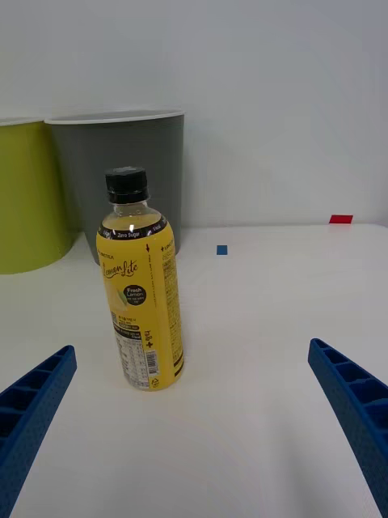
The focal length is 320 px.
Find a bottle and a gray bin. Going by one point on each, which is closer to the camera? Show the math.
Bottle: pixel (139, 284), depth ≈ 24.5 cm
Gray bin: pixel (166, 154), depth ≈ 44.5 cm
Compare the depths: 24.5 < 44.5
Closer: bottle
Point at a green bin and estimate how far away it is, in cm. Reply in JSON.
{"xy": [28, 194], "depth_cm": 47.7}
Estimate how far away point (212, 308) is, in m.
0.417
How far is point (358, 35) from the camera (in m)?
0.492
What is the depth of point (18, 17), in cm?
50.0
